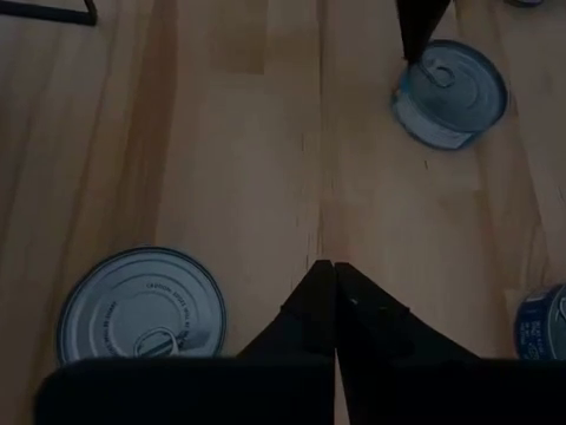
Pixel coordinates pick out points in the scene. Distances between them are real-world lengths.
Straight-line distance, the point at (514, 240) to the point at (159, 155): 27.4 cm.
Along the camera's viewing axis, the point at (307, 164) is 28.5 cm out.
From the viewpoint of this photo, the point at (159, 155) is 27.2 cm away.
